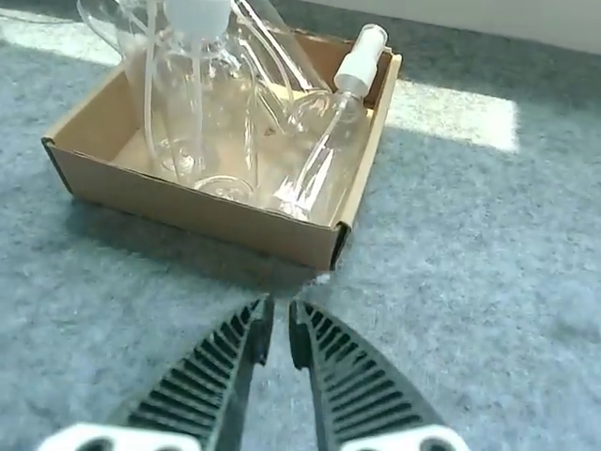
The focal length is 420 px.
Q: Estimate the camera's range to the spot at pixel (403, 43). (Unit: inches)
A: 14.4 inches
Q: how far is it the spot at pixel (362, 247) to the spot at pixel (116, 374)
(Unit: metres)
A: 0.129 metres
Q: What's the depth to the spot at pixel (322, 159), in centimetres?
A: 26.5 centimetres
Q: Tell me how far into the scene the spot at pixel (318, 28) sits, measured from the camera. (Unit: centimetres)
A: 36.9 centimetres
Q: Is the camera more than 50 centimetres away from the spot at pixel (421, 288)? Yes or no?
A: No
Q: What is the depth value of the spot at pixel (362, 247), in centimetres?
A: 22.7 centimetres
